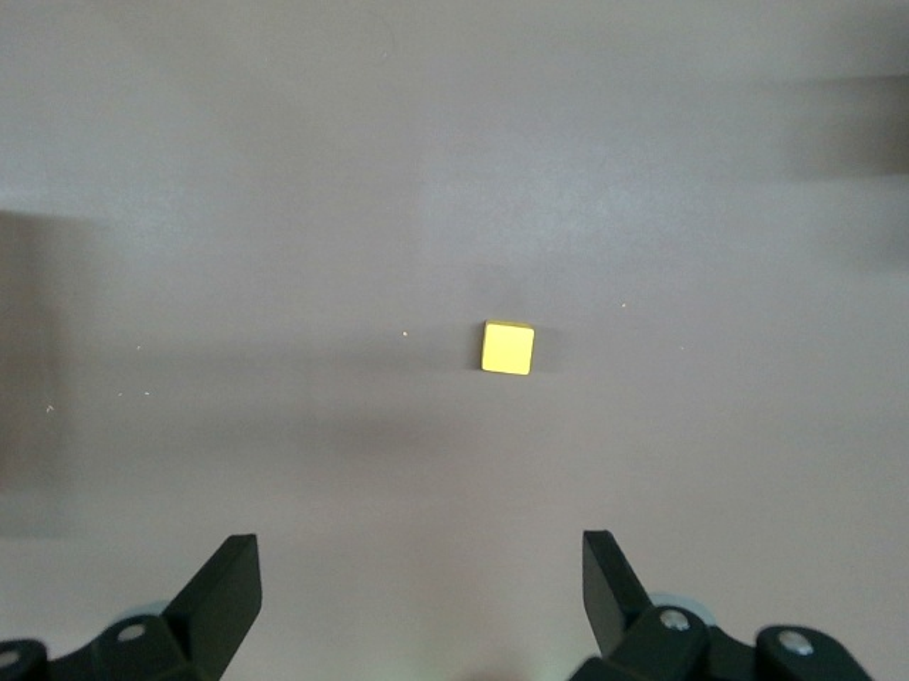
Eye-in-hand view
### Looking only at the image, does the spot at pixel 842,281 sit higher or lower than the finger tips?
The spot at pixel 842,281 is higher in the image.

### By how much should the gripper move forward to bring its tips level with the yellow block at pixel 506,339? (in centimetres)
41.3 cm ahead.

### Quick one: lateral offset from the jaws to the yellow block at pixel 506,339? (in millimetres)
Something like 65 mm to the right.

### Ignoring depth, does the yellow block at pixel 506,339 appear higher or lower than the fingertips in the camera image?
The yellow block at pixel 506,339 is higher in the camera image.

